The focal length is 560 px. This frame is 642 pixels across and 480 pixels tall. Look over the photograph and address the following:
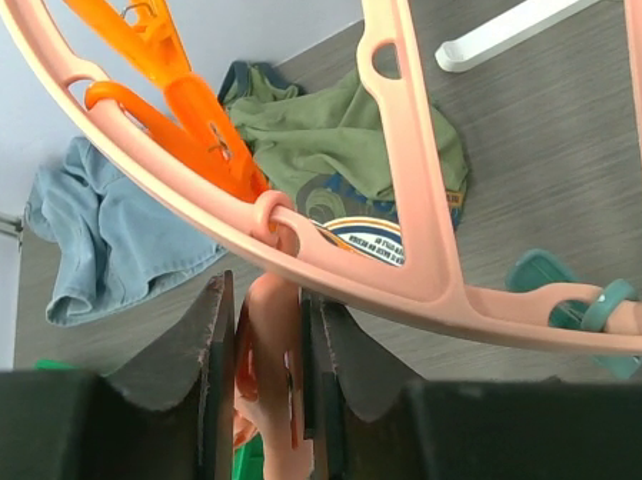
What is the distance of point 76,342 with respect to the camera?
79.0 cm

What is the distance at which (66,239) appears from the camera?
0.803 metres

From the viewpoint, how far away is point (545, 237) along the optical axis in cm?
51.4

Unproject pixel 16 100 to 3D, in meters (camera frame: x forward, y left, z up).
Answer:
(0.723, 0.409, 0.187)

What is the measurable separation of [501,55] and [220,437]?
1.869 ft

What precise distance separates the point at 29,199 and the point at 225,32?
446mm

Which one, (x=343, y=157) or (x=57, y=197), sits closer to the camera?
(x=343, y=157)

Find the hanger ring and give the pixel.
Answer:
(401,176)

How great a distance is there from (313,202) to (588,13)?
32.4 centimetres

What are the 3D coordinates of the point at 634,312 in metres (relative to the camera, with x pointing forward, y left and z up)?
(0.130, -0.071, -0.016)

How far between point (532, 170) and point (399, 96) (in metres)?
0.448

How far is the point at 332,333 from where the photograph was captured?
0.359ft

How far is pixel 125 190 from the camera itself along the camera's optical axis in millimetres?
745

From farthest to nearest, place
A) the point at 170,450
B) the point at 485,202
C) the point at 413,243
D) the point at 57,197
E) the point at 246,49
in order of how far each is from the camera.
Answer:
the point at 57,197, the point at 246,49, the point at 485,202, the point at 413,243, the point at 170,450

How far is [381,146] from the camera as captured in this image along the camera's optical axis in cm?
52.4

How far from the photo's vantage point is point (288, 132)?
1.969 feet

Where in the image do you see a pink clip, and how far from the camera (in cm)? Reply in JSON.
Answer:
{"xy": [283, 389], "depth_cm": 13.1}

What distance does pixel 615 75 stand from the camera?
1.716ft

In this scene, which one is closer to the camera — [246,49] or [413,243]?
[413,243]
